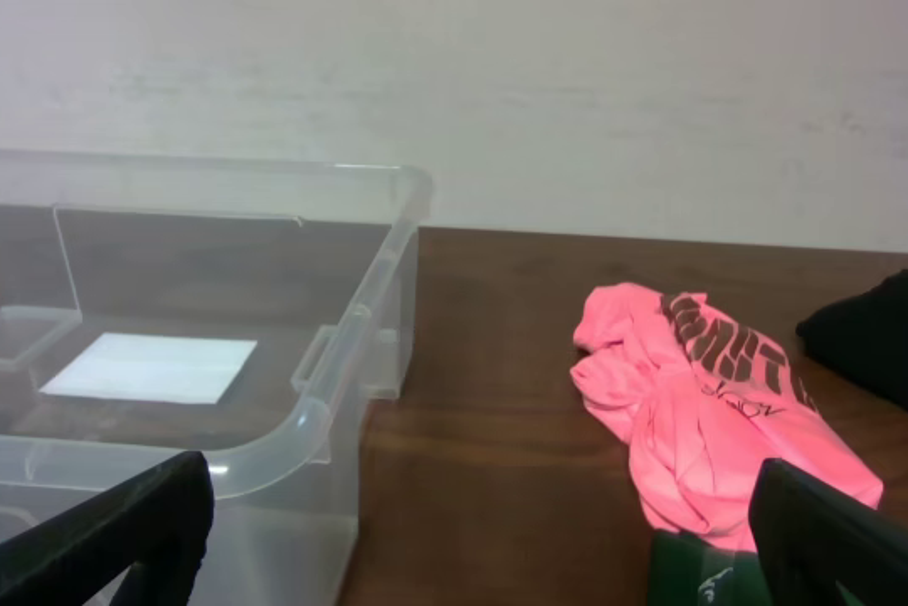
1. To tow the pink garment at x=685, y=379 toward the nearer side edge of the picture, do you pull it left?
no
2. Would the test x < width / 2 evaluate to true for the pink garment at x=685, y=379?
no
